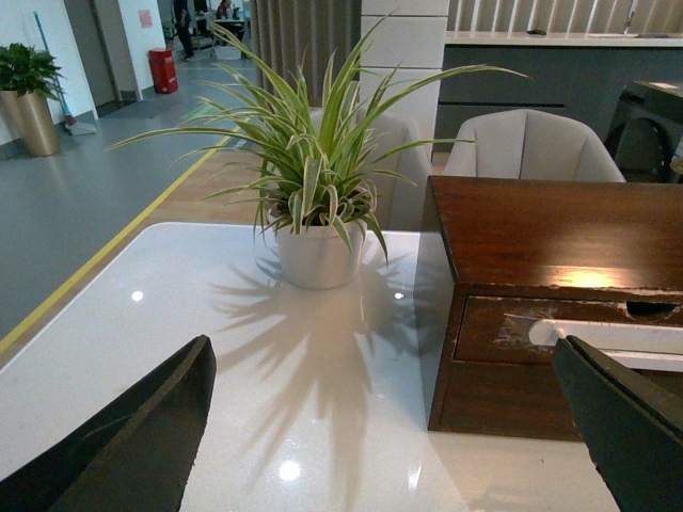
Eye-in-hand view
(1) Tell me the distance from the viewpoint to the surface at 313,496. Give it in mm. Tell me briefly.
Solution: In camera coordinates, the surface at 313,496 has a depth of 422 mm.
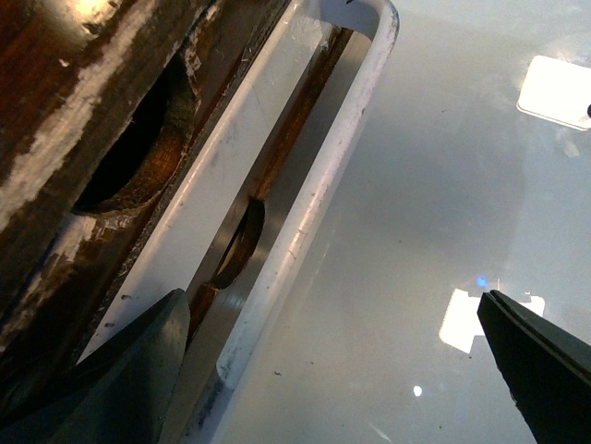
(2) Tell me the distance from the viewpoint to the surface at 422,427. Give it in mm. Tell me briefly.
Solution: In camera coordinates, the surface at 422,427 has a depth of 232 mm.
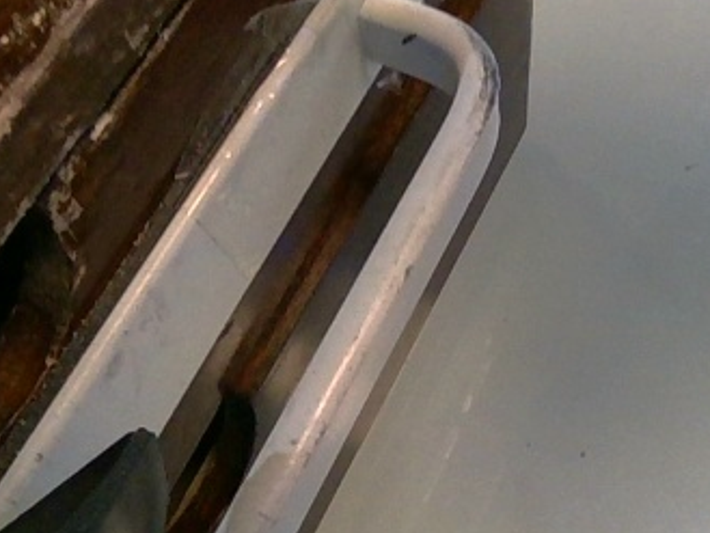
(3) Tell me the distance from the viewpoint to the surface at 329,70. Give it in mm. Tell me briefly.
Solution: In camera coordinates, the surface at 329,70 has a depth of 158 mm.
